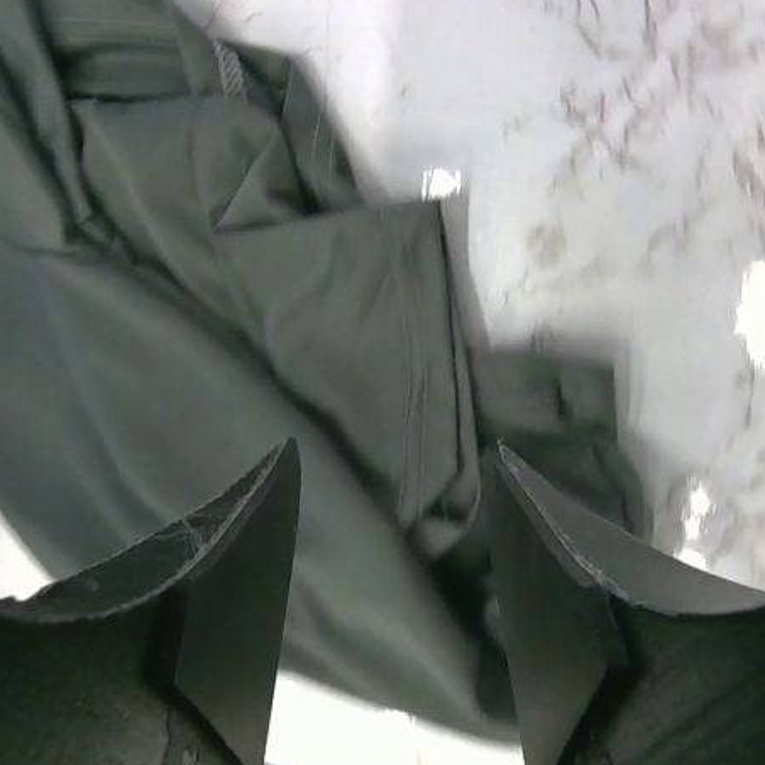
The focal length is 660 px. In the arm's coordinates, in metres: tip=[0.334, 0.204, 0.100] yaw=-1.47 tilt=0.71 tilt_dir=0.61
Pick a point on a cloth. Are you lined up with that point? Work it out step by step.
Cloth: at (132, 280)
Going straight down, the gripper lands at: (482, 377)
Offset right in the picture ≈ -0.138 m
Offset up in the picture ≈ 0.027 m
Picture right, in the arm's axes = (cos(yaw), sin(yaw)) = (cos(-1.47), sin(-1.47)) = (0.101, -0.995)
Picture up, in the arm's axes = (-sin(yaw), cos(yaw)) = (0.995, 0.101)
Move = offset right * picture right + offset up * picture up = -0.138 * (0.101, -0.995) + 0.027 * (0.995, 0.101) = (0.013, 0.140) m
Goal = tip + move = (0.334, 0.204) + (0.013, 0.140) = (0.347, 0.344) m
Distance to move = sqrt(0.013^2 + 0.140^2) = 0.141 m
Lined up (within 0.02 m)? 0.141 >= 0.02, so no
